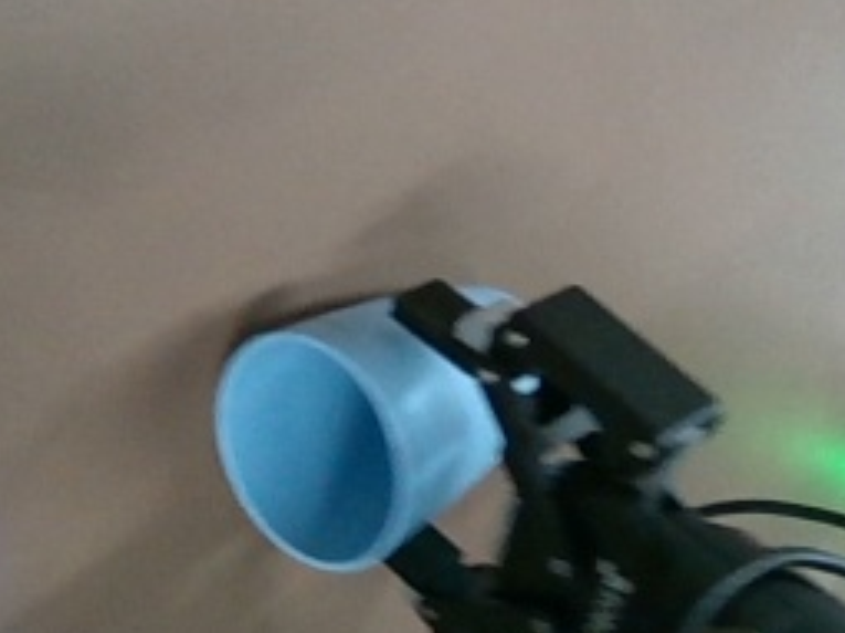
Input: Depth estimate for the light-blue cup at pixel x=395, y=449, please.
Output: about 38.6 cm
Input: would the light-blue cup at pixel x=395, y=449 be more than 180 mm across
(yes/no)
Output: no
